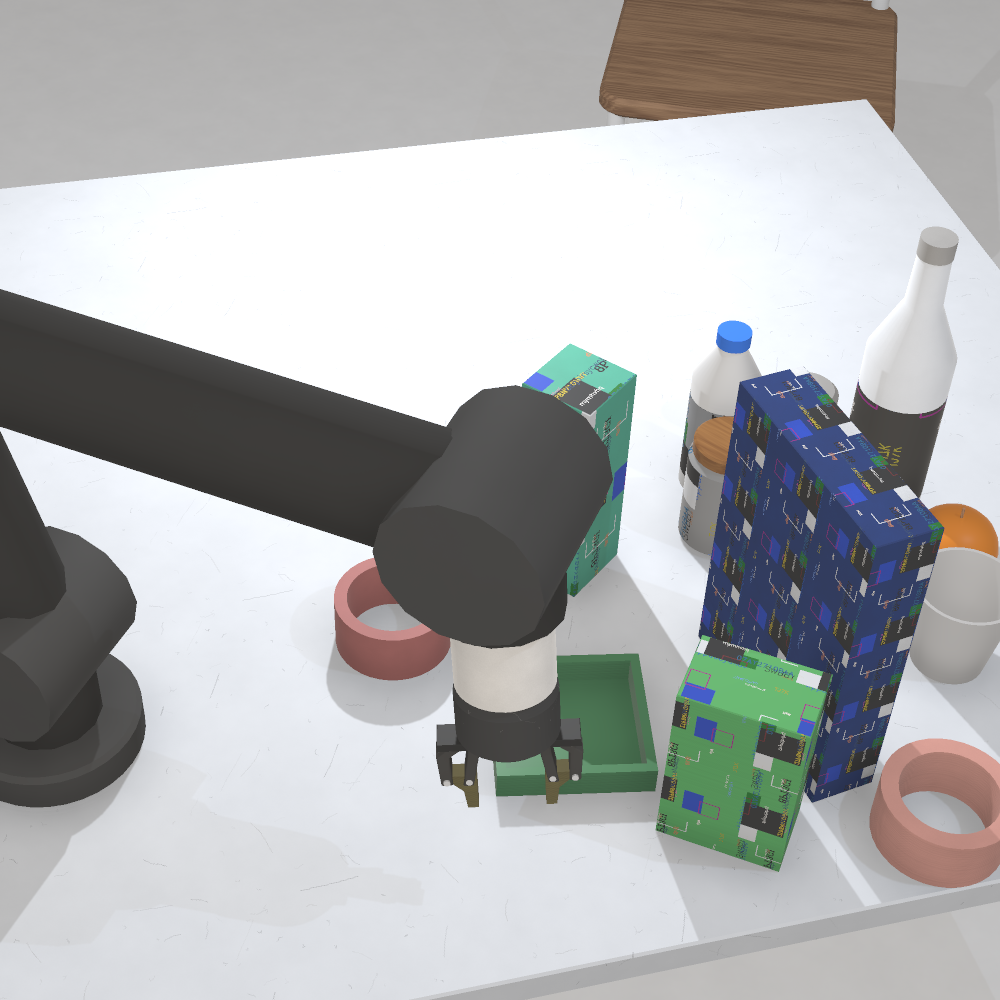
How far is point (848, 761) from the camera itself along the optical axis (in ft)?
4.314

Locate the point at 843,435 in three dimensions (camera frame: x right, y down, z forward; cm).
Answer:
(24.4, -4.6, 123.0)

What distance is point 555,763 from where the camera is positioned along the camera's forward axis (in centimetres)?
115.4

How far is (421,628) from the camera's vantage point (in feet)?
4.561

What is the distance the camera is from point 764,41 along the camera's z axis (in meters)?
2.716

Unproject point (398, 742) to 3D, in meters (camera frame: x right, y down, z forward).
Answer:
(-0.080, 0.191, 1.365)

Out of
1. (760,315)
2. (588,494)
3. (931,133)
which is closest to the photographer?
(588,494)

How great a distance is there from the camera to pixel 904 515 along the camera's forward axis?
3.840ft

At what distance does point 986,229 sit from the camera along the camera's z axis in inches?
125.02

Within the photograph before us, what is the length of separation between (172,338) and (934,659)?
808mm

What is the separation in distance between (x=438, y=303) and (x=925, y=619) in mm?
644

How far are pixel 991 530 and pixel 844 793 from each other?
286 millimetres

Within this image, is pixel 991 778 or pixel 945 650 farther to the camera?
pixel 945 650

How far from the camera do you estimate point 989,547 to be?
146.8 cm

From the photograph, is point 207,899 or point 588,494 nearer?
point 588,494

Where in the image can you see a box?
(820, 563)

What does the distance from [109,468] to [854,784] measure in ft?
2.374

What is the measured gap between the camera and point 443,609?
3.374 feet
